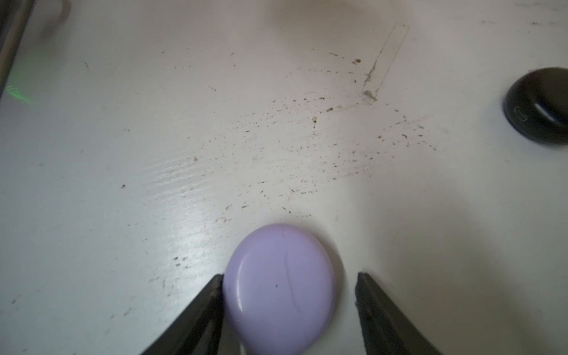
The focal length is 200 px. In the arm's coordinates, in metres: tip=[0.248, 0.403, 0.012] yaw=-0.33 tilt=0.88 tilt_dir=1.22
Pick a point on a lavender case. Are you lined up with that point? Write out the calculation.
Lavender case: pixel (280, 295)
Spot straight below the gripper: (289, 286)
Offset right in the image ≈ -0.003 m
Offset up in the image ≈ -0.002 m
Image right, in the arm's axes = (cos(yaw), sin(yaw)) = (cos(-0.33), sin(-0.33)) = (0.946, -0.324)
Image up, in the arm's axes = (-sin(yaw), cos(yaw)) = (0.324, 0.946)
Move = offset right × image right + offset up × image up = -0.003 × (0.946, -0.324) + (-0.002) × (0.324, 0.946) = (-0.003, -0.001) m
New position = tip + move = (0.248, 0.403) + (-0.003, -0.001) = (0.245, 0.402) m
Length of the move = √((-0.003)² + (-0.001)²) = 0.003 m
Lined up (within 0.02 m)? 0.003 < 0.02, so yes
